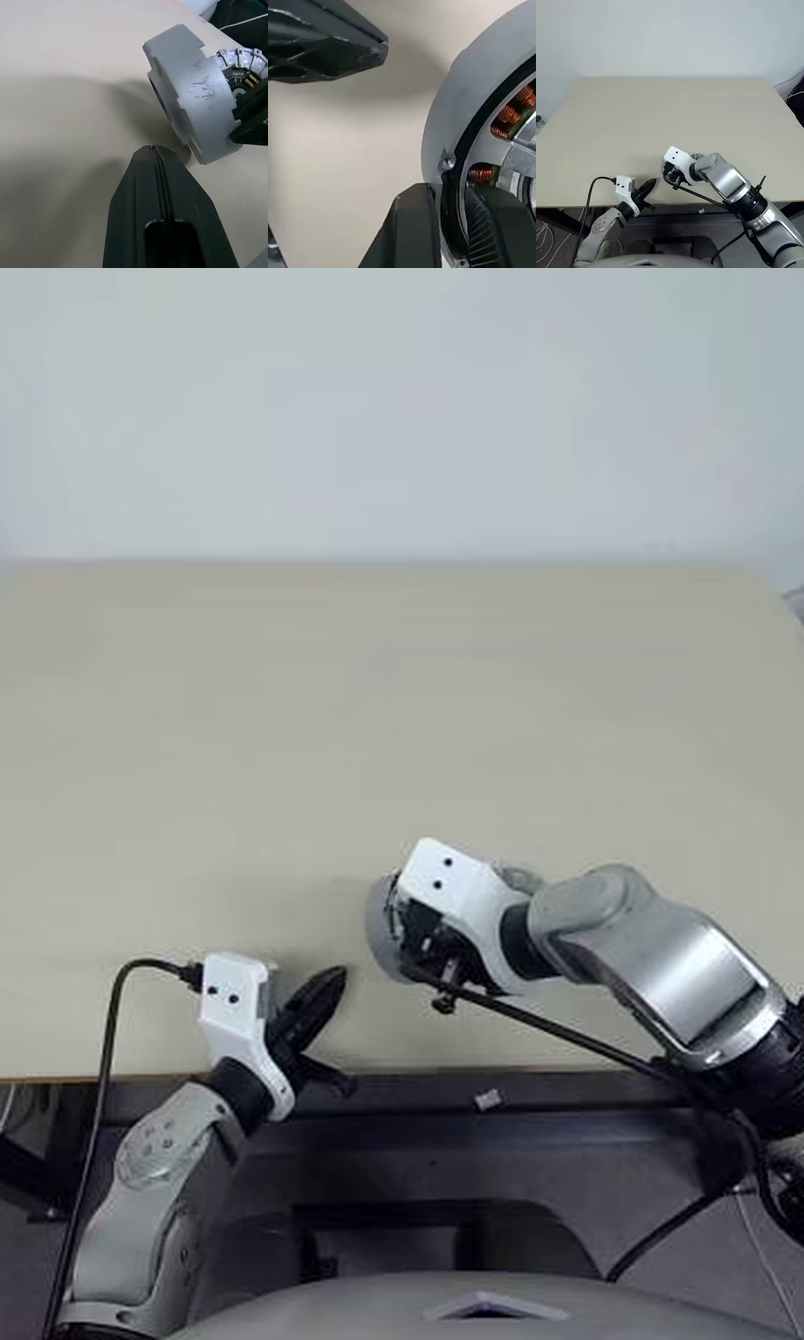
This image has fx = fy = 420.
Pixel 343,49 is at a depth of 11.0 centimeters.
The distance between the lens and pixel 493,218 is 7.4 centimeters.
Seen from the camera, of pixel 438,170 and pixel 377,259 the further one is pixel 438,170.
